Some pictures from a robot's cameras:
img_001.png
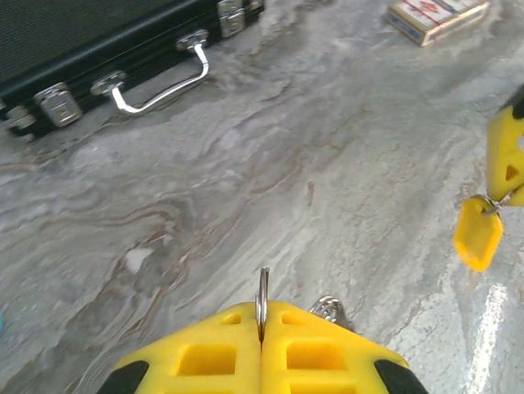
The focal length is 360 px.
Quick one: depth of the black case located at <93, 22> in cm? Looks like 33.1 cm.
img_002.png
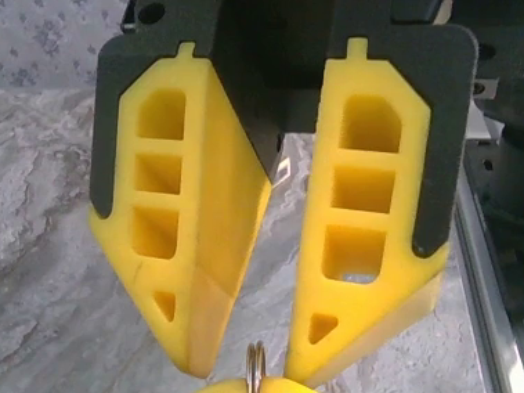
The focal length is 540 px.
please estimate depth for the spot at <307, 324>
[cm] I'd estimate 9.8 cm.
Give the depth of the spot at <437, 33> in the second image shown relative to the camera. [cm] 9.6 cm, roughly.
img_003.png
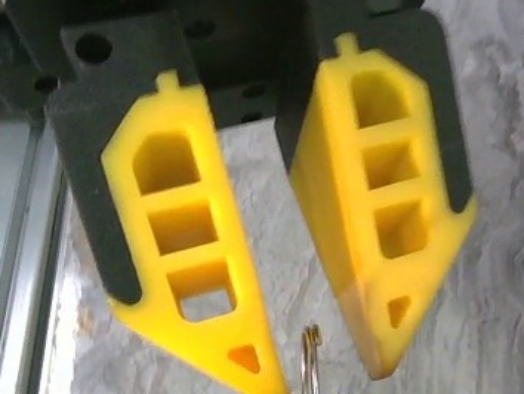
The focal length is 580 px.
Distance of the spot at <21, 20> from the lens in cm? I'd say 10.5 cm.
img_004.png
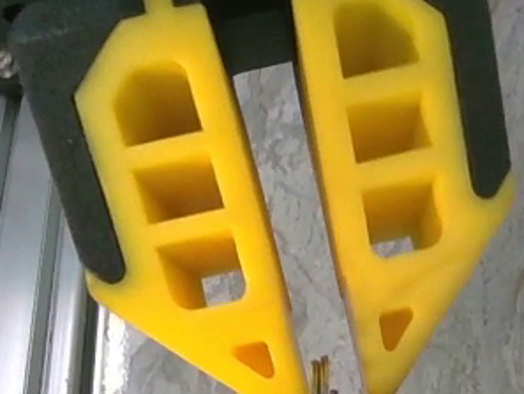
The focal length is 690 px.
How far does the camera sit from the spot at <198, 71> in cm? Its depth is about 9.6 cm.
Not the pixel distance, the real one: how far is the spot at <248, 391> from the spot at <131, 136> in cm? That's roughly 4.0 cm.
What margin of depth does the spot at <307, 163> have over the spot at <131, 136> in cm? About 23.1 cm.
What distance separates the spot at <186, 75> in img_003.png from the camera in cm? Roughly 10.4 cm.
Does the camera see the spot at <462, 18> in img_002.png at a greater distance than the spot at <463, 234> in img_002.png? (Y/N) N
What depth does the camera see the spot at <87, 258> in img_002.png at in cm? Close to 39.1 cm.
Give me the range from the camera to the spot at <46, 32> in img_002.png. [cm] 71.3 cm, roughly.
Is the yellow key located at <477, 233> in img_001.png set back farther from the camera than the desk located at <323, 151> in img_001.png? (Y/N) N
